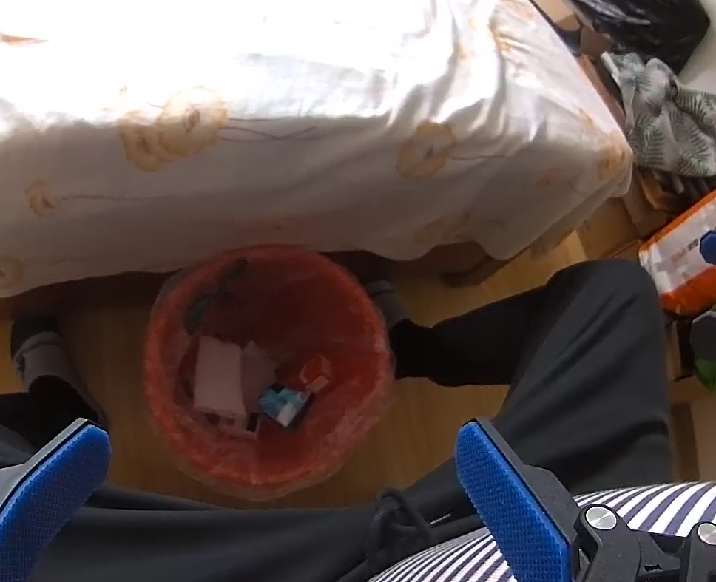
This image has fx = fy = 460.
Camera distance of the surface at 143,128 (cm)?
32.0 cm
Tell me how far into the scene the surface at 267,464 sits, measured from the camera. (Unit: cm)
52.3 cm
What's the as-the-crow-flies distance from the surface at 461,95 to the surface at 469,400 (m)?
0.688 m
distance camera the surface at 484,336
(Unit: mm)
614 mm
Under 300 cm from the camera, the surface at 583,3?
yes
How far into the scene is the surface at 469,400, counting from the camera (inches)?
37.9 in
